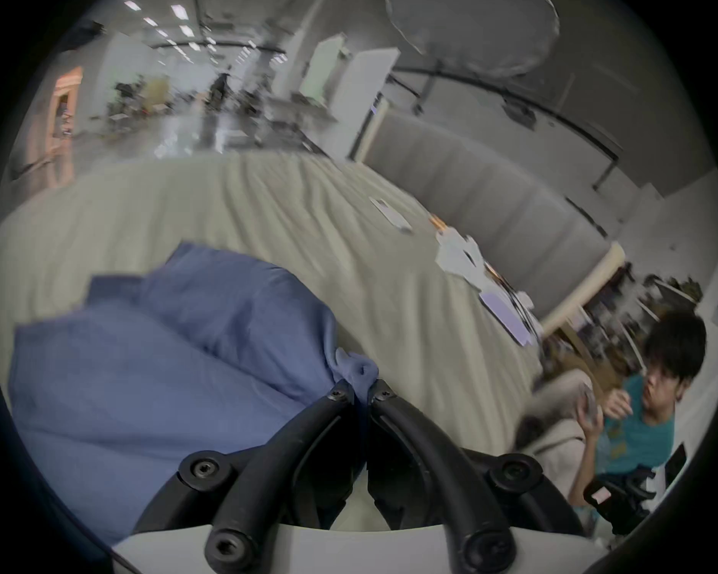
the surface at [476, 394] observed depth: 10.5 in
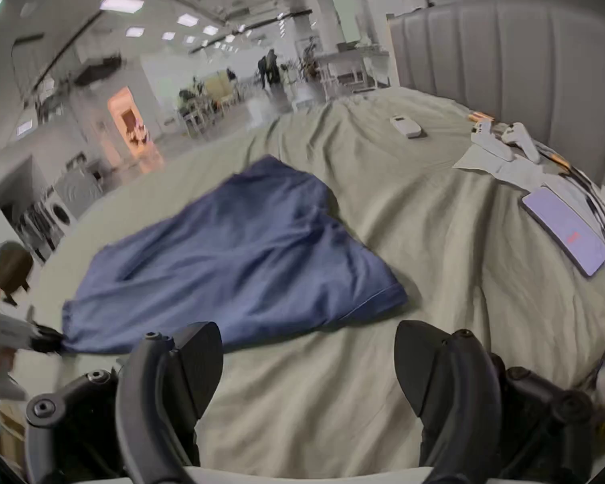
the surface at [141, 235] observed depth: 17.7 in
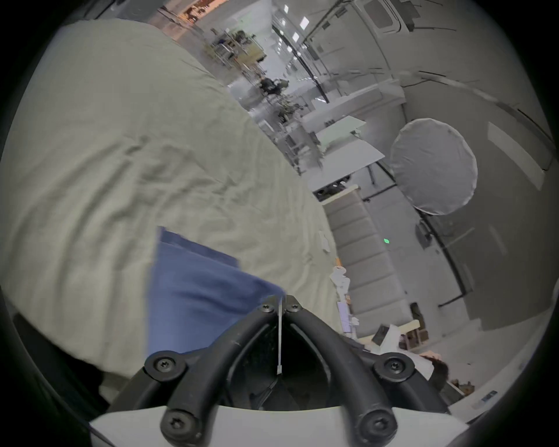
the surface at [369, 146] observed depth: 116.1 in
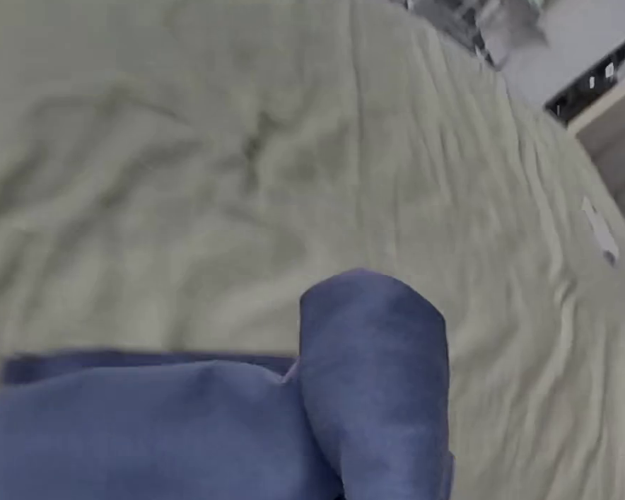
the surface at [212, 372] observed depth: 6.1 in
